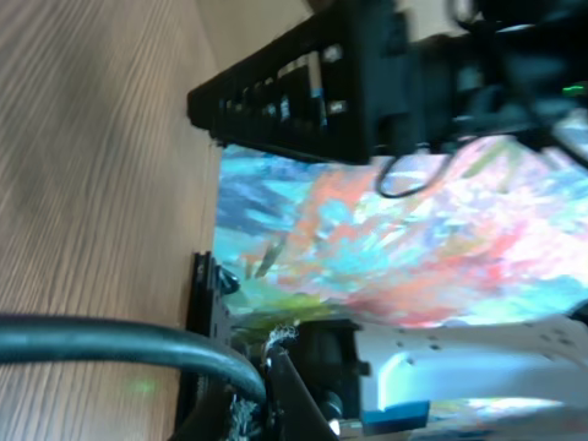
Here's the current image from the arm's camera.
Q: The spot at pixel (550, 326) and the spot at pixel (202, 210): distance, in cm? Answer in JSON.
A: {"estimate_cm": 40}
Q: The spot at pixel (270, 168) vs the spot at pixel (446, 342): how much deeper into the scene is the first, in cm? Answer in JSON.
A: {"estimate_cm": 58}
Q: Does the spot at pixel (219, 134) appear closer to the camera than the spot at pixel (179, 300) in this picture? Answer in JSON.
A: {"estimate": true}
Q: Checking: how far is the spot at pixel (228, 395) from my camera right now, in cm? Answer in JSON.
A: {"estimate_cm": 7}
Q: Tell me how far it is between the spot at pixel (179, 300) and the spot at pixel (446, 342). I need it in cm. Answer in JSON.
A: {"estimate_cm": 26}
Q: What depth would a depth sensor at the camera report for the spot at pixel (550, 326), in cm? Answer in JSON.
A: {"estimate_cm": 37}
